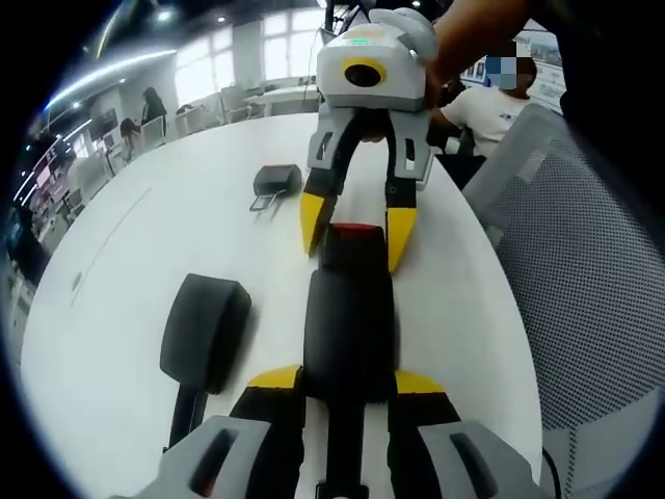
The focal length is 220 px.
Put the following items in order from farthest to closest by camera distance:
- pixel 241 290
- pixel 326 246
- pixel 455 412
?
1. pixel 326 246
2. pixel 241 290
3. pixel 455 412

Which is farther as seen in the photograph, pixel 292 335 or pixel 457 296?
pixel 457 296

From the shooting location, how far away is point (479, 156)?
2.395ft

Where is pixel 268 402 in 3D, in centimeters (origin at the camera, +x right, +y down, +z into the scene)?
(-2.9, 5.5, 7.2)

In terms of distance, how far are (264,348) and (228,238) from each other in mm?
123

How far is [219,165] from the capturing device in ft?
1.051

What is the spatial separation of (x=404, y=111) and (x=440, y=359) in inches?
7.50

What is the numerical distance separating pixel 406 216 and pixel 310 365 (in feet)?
0.391

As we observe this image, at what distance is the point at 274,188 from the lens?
0.234 metres

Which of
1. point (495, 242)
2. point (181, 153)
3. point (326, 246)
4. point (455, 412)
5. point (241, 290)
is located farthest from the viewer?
point (181, 153)

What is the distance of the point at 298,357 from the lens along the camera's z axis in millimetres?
131

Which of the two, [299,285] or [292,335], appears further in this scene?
[299,285]

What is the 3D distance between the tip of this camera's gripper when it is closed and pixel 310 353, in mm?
28

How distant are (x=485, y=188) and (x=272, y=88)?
449.2 cm

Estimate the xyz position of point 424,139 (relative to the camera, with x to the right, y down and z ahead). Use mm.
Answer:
(64, -99, 144)

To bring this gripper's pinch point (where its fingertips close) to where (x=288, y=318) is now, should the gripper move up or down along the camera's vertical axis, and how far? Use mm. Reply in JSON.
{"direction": "up", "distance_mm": 21}

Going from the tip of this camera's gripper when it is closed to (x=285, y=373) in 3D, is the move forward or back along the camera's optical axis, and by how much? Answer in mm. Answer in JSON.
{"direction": "back", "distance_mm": 20}

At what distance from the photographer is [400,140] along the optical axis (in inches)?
5.83

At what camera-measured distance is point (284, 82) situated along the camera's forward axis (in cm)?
294.4

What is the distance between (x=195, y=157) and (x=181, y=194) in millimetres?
193

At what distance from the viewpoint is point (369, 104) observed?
0.142 metres

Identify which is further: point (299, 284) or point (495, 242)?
point (495, 242)

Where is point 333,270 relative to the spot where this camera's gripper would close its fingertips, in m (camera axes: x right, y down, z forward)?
(-0.009, -0.056, 0.011)

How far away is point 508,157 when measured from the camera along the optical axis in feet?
0.662

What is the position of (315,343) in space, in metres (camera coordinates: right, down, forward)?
(-0.014, 0.039, 0.104)

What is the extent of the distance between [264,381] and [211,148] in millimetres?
541

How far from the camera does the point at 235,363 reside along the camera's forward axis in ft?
0.405
